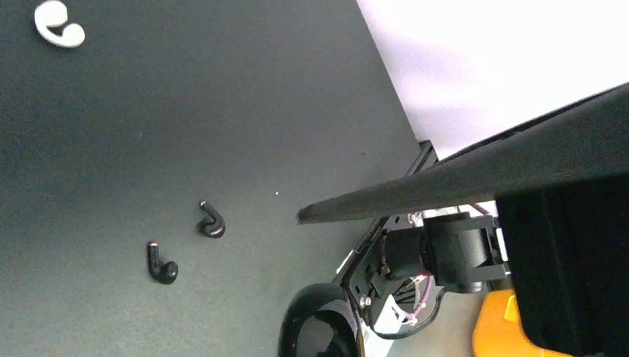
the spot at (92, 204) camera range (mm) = 239
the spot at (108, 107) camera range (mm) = 260
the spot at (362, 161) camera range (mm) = 506
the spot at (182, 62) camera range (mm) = 317
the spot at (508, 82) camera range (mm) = 591
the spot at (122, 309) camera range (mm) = 239
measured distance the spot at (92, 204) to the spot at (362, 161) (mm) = 345
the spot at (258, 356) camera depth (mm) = 311
